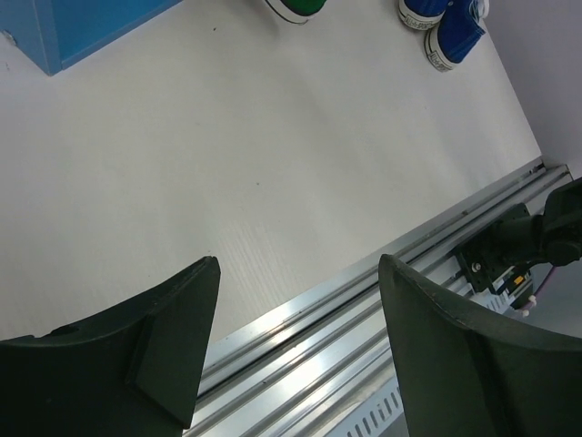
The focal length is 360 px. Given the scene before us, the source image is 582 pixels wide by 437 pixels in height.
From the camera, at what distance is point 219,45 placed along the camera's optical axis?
37.3 centimetres

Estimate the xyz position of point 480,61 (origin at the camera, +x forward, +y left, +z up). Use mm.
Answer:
(624, -328, 280)

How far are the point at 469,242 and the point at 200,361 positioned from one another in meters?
0.459

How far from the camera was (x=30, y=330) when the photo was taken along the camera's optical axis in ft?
0.820

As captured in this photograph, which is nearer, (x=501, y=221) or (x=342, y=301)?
(x=342, y=301)

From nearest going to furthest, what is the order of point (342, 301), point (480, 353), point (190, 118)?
point (480, 353) → point (190, 118) → point (342, 301)

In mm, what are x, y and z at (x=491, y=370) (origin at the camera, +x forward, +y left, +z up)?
(62, -34, -26)

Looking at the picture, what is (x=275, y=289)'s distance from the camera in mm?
346

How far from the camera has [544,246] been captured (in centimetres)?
43.7

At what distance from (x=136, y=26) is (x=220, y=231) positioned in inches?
8.25

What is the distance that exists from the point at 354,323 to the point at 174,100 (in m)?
0.290

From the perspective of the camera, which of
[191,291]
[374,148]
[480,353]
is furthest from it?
[374,148]

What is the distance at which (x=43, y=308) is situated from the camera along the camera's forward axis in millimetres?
256

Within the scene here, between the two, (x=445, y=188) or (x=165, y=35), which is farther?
(x=445, y=188)

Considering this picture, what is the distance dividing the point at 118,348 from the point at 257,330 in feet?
0.893

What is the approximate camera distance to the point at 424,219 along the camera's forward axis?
1.535 ft

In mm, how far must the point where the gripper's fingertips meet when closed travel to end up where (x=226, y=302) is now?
191

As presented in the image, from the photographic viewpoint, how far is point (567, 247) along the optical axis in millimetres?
408

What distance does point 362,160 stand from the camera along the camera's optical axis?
43.6 centimetres

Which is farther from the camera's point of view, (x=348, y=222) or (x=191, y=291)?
(x=348, y=222)

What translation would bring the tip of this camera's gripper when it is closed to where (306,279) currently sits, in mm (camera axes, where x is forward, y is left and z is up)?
(216, -11, -42)

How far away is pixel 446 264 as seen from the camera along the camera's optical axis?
0.469 meters

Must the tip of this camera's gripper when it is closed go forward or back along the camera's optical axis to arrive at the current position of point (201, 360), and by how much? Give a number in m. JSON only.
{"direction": "back", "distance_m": 0.025}

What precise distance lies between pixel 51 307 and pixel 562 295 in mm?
710

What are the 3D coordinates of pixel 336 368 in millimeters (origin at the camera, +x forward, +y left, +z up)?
(358, -42, -151)

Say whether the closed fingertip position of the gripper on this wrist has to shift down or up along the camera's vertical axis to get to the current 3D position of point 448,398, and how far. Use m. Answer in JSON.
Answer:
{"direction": "down", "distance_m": 0.021}

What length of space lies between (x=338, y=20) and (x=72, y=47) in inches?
12.72
